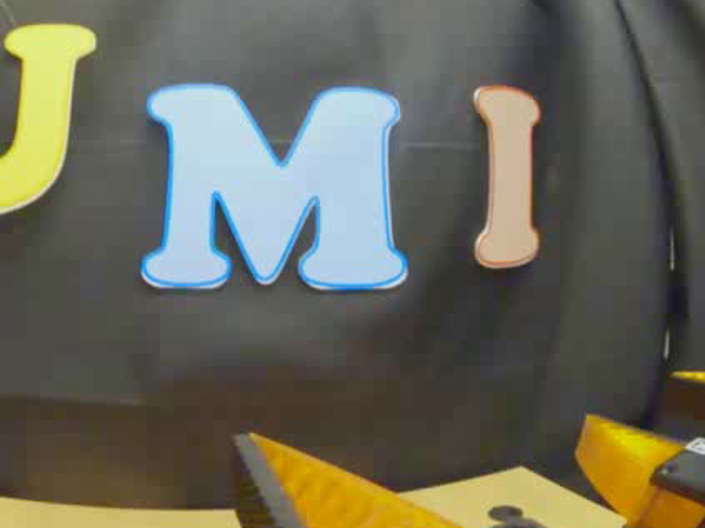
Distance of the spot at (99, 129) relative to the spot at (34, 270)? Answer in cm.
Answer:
I'd say 23.6 cm.
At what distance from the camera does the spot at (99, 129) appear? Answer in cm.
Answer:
The depth is 62.4 cm.
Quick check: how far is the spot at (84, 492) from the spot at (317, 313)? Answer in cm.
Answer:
Around 43.8 cm.
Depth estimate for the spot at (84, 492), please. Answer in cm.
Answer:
Estimated at 63.0 cm.
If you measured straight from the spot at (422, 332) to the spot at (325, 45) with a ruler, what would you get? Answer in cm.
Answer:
approx 50.4 cm
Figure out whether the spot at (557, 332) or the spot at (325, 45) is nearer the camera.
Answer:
The nearer one is the spot at (325, 45).
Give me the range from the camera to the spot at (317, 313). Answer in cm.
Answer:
Somewhere near 74.6 cm.
